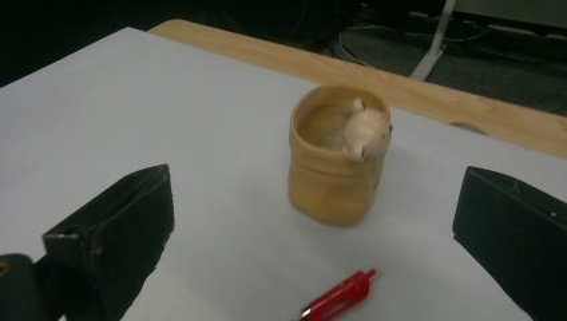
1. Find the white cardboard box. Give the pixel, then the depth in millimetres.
no white cardboard box visible
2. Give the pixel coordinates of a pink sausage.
not in the image
3. Locate a pen and estimate the distance from the camera (millimetres).
x=337, y=296, 189 millimeters
4. Any holder in view?
yep
